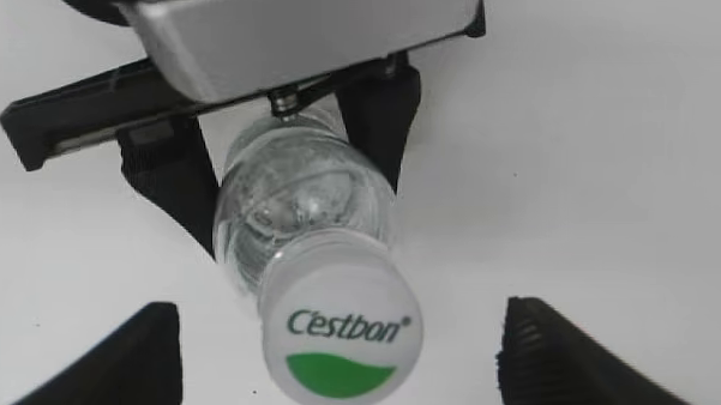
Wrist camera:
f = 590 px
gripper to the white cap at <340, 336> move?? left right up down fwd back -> Head 0.1 centimetres left, 0.8 centimetres up and 0.7 centimetres back.
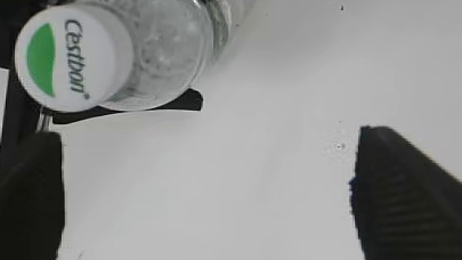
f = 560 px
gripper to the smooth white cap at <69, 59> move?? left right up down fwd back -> Head 3.9 centimetres left, 0.7 centimetres up and 4.5 centimetres forward.
